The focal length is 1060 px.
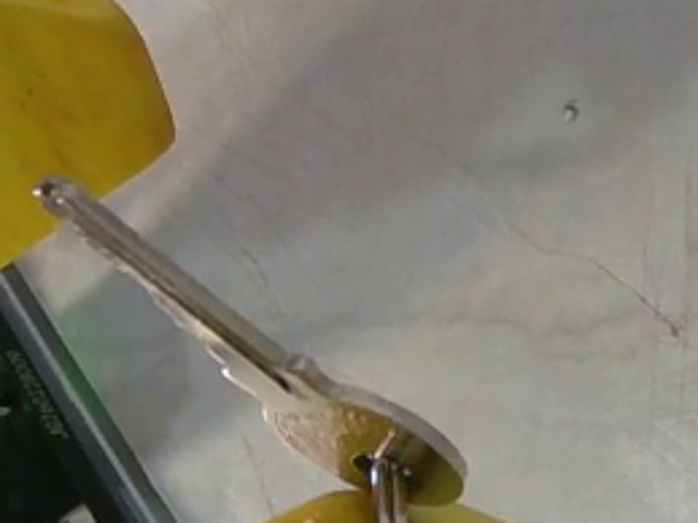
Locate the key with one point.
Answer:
[230, 349]

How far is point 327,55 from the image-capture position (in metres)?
0.29

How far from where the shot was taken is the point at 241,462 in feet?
1.03

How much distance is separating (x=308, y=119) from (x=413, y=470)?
0.22 metres

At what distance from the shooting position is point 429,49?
267 millimetres

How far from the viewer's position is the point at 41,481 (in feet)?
1.23

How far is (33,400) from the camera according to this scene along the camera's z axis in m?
0.39

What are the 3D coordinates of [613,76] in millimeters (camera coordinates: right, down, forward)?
(58, -41, 229)

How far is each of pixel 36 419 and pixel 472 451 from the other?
189mm

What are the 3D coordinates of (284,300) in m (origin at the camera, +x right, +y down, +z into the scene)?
(-0.018, 0.010, 0.303)

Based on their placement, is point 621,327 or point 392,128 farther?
point 392,128

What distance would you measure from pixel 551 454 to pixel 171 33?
0.627ft

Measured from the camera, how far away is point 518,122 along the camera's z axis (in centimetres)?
24.7

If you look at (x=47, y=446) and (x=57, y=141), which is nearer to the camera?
(x=57, y=141)

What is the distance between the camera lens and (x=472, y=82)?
0.26m

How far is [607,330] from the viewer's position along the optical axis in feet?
0.75

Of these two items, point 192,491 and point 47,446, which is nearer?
point 192,491
